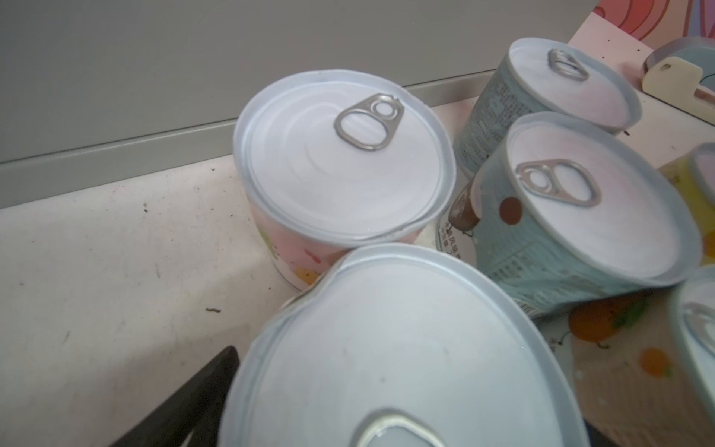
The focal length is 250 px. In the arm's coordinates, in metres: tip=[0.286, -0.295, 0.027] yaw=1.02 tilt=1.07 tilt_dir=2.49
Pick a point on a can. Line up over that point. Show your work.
Can: pixel (343, 155)
Spot straight below the gripper: (357, 364)
Offset right in the image ~ -0.013 m
Offset up in the image ~ 0.054 m
Image right, in the arm's axes = (cos(yaw), sin(yaw)) = (cos(1.02), sin(1.02)) = (0.523, 0.852)
Image up, in the arm's axes = (-sin(yaw), cos(yaw)) = (-0.852, 0.523)
Move = offset right * image right + offset up * image up = -0.013 * (0.523, 0.852) + 0.054 * (-0.852, 0.523) = (-0.053, 0.017) m
New position = tip + move = (0.286, -0.295) + (-0.053, 0.017) = (0.233, -0.278) m
Length of the move = sqrt((-0.053)**2 + 0.017**2) = 0.056 m
Lined up before moving (within 0.02 m)? 0.056 >= 0.02, so no
